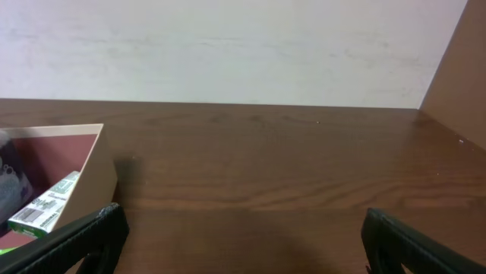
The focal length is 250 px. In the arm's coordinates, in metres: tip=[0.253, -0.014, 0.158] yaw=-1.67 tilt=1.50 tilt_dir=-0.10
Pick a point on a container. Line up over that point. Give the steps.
Container: at (95, 171)
Spot straight below the gripper: below the picture
Error right in the picture ≈ -0.159 m
Error up in the picture ≈ 0.148 m
Picture right, in the arm's axes = (cos(yaw), sin(yaw)) = (cos(-1.67), sin(-1.67)) = (-0.099, -0.995)
Picture up, in the arm's axes = (-sin(yaw), cos(yaw)) = (0.995, -0.099)
Move = error right × picture right + error up × picture up = -0.159 × (-0.099, -0.995) + 0.148 × (0.995, -0.099) = (0.163, 0.144) m
New position = tip + move = (0.253, -0.014) + (0.163, 0.144) = (0.416, 0.130) m
Distance to move = √(0.163² + 0.144²) = 0.217 m
Lined up before the move (within 0.02 m)? 0.217 ≥ 0.02, so no
